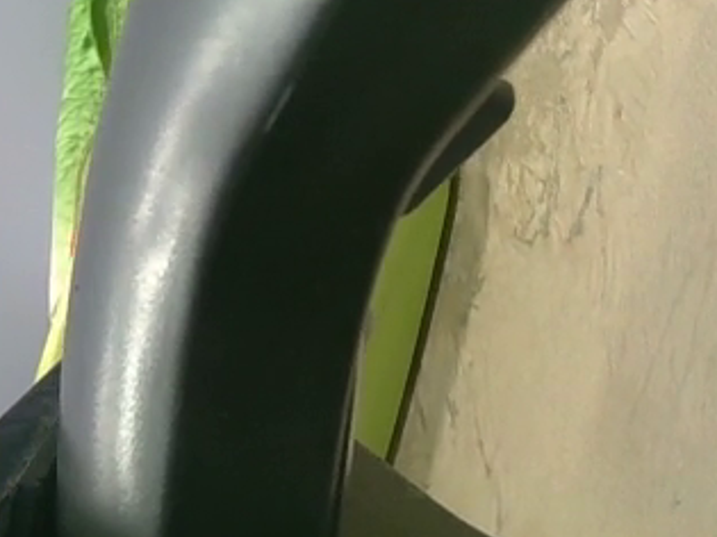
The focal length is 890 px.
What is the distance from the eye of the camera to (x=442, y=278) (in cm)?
38.6

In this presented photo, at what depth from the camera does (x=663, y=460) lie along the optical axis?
264 mm

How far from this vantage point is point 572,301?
0.304 meters

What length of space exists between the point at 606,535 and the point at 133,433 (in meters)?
0.243

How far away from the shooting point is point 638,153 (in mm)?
275

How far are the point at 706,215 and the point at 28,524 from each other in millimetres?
213

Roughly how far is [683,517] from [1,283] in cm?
48.8

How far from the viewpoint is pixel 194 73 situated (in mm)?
63

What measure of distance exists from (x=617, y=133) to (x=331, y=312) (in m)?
0.231

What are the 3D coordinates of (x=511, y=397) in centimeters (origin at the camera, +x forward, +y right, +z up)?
(33.8, 5.5, -4.7)

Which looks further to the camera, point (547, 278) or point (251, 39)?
point (547, 278)

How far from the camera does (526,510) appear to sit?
1.069 ft

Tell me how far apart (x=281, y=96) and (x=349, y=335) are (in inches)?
0.82

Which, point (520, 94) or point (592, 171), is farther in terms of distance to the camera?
point (520, 94)

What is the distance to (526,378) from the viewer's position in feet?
1.078

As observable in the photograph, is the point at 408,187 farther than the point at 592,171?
No

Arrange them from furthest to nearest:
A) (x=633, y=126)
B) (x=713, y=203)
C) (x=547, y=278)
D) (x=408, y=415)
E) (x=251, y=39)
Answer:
(x=408, y=415) → (x=547, y=278) → (x=633, y=126) → (x=713, y=203) → (x=251, y=39)

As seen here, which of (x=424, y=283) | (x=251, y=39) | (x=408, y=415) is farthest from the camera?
(x=408, y=415)

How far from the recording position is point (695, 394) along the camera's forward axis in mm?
253

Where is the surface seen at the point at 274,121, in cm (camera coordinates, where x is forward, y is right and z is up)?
(6.3, -0.6, 1.0)

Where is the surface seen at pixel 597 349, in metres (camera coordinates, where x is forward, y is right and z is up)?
(0.292, 0.074, -0.025)

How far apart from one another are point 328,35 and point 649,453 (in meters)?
0.236

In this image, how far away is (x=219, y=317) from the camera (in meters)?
0.069
